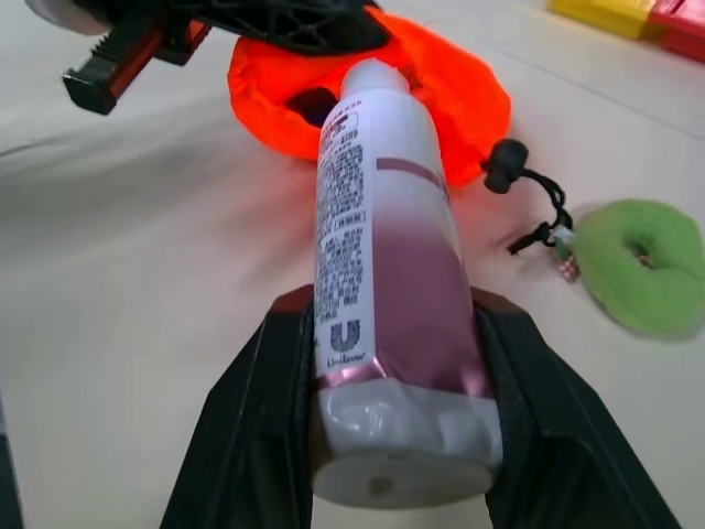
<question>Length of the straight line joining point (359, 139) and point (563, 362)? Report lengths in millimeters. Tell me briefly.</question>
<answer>The Euclidean distance from point (359, 139) to point (563, 362) measures 66 mm.</answer>
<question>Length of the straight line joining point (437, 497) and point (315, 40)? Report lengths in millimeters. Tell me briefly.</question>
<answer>The Euclidean distance from point (437, 497) to point (315, 40) measures 155 mm.</answer>
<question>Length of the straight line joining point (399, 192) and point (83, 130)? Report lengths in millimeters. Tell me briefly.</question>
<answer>The Euclidean distance from point (399, 192) to point (83, 130) measures 269 mm.</answer>
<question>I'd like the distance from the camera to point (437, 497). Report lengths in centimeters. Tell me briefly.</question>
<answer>The camera is separated from point (437, 497) by 7 cm.</answer>
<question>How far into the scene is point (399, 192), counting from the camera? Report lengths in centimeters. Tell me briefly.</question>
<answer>From where the picture was taken, point (399, 192) is about 9 cm away.</answer>
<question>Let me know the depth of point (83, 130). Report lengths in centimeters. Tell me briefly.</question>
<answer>Point (83, 130) is at a depth of 28 cm.</answer>
